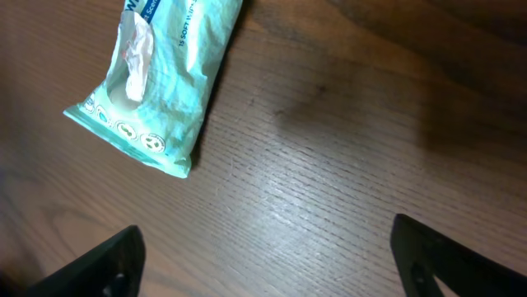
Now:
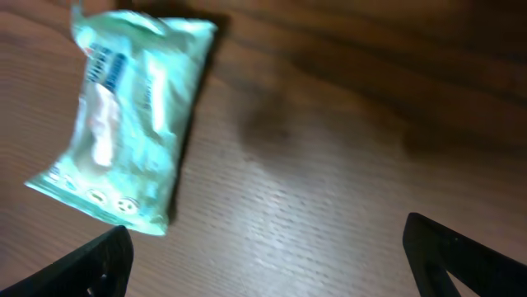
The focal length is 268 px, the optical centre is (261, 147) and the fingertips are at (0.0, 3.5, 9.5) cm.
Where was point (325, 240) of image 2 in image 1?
[346, 203]
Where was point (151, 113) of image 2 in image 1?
[186, 51]
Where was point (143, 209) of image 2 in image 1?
[169, 149]
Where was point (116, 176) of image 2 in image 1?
[146, 112]
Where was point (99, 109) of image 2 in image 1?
[135, 40]
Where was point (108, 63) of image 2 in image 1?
out of view
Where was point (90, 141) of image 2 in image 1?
[125, 74]
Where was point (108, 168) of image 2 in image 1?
[139, 103]
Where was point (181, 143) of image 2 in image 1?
[211, 88]
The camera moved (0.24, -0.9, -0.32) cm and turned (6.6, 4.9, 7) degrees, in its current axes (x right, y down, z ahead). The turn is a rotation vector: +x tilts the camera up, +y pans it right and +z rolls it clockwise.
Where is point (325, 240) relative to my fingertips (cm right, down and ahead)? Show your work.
Same point in image 1: (346, 203)
Lens distortion: small
With the camera's turn undone = (346, 203) rotated by (-6.6, -4.9, -7) degrees = (332, 225)
Shift in y = 225 - 240 = -15 px
Pixels from centre = 225 - 147 = 78 px
Depth = (focal length * move down - pixels from centre * move ahead) / shift = (268 * (-0.9) - 78 * (-0.32)) / (-15) = (-241.2 - (-24.96)) / (-15) = -216.24 / (-15) = 14.4 cm
Right of the camera = (x - centre x) * depth / focal length = (325 - 261) * 14.4 / 268 = 3.4 cm
Down from the camera = (y - centre y) * depth / focal length = (240 - 147) * 14.4 / 268 = 5.0 cm
Offset = (right, down, depth) - fingertips = (3.4, 5.0, 14.4) - (0.0, 3.5, 9.5) = (3.4, 1.5, 4.9) cm
Between the fingers? no
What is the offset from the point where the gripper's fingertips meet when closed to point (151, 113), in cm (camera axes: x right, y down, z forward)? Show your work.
Same point in image 1: (186, 51)
Lens distortion: small
With the camera's turn undone = (186, 51) rotated by (-6.6, -4.9, -7) degrees = (154, 93)
Shift in y = 93 - 113 = -20 px
Pixels from centre = 93 - 147 = -54 px
Depth = (focal length * move down - pixels from centre * move ahead) / shift = (268 * (-0.9) - (-54) * (-0.32)) / (-20) = (-241.2 - 17.28) / (-20) = -258.48 / (-20) = 12.9 cm
Right of the camera = (x - centre x) * depth / focal length = (151 - 261) * 12.9 / 268 = -5.3 cm
Down from the camera = (y - centre y) * depth / focal length = (113 - 147) * 12.9 / 268 = -1.6 cm
Offset = (right, down, depth) - fingertips = (-5.3, -1.6, 12.9) - (0.0, 3.5, 9.5) = (-5.3, -5.1, 3.4) cm
Between the fingers? no
